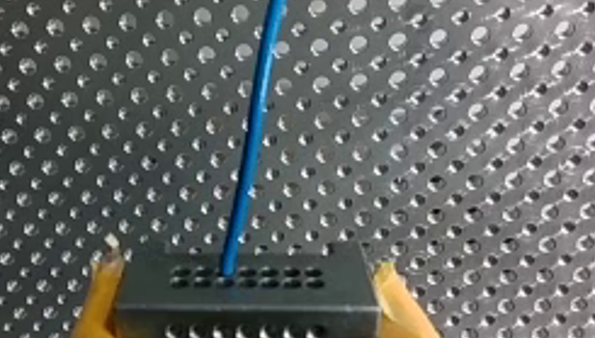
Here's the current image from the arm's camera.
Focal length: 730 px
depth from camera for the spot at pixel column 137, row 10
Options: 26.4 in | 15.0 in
15.0 in
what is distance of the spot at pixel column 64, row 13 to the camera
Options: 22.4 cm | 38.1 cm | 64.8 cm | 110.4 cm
38.1 cm
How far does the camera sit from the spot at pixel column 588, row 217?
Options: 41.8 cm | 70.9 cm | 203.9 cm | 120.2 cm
41.8 cm
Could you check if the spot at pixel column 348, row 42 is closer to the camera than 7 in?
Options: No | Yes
No
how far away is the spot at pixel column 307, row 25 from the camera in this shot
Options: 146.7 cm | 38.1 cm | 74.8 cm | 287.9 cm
38.1 cm
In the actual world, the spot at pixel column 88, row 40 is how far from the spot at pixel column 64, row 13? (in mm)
18 mm
